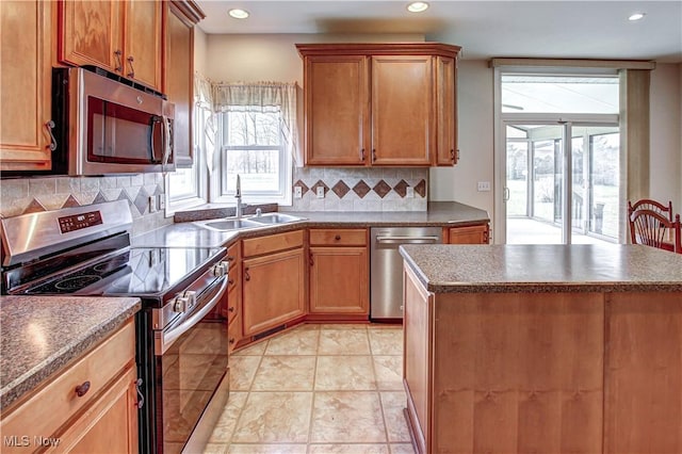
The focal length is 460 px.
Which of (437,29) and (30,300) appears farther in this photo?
(437,29)

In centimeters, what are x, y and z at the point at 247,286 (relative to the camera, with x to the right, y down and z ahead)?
(-65, 41, 319)

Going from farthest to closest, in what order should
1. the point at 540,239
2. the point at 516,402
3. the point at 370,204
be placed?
the point at 540,239 > the point at 370,204 > the point at 516,402

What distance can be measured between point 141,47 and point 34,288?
115 centimetres

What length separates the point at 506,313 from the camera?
5.38 feet

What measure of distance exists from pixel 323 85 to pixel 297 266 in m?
1.55

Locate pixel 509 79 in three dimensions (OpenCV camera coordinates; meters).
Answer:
(1.90, -1.66, 5.16)

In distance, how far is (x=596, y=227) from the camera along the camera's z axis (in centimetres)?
543

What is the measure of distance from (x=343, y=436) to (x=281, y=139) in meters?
2.80

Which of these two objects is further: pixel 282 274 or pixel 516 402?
pixel 282 274

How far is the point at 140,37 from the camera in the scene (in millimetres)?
2066

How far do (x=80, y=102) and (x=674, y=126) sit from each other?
6066mm

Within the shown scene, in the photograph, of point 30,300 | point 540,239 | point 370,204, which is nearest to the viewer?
point 30,300

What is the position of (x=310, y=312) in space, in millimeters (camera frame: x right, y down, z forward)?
(-246, 695, 3713)

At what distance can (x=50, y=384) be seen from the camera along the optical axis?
3.25ft

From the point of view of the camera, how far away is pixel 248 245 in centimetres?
315

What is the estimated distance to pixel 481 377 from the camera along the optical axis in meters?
1.66

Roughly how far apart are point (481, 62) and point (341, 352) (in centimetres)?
360

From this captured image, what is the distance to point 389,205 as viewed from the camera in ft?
14.2

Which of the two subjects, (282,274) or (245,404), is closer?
(245,404)

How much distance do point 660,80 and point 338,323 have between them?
4.67 metres

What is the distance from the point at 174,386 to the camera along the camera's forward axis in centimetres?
161

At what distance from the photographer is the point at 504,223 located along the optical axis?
5172 millimetres
